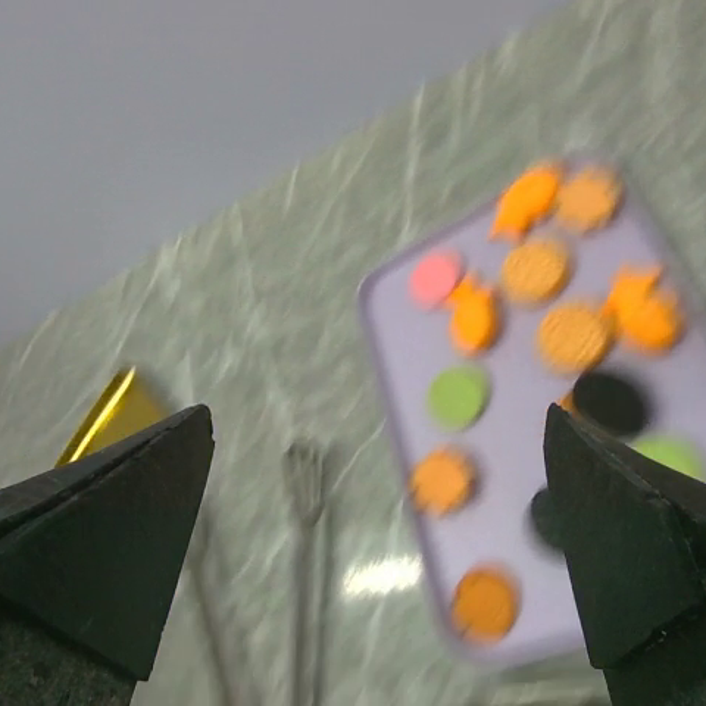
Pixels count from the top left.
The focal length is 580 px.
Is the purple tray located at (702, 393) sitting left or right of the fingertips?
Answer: Right, judging by the image.
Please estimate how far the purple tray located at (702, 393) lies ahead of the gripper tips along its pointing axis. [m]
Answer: Around 0.112 metres to go.
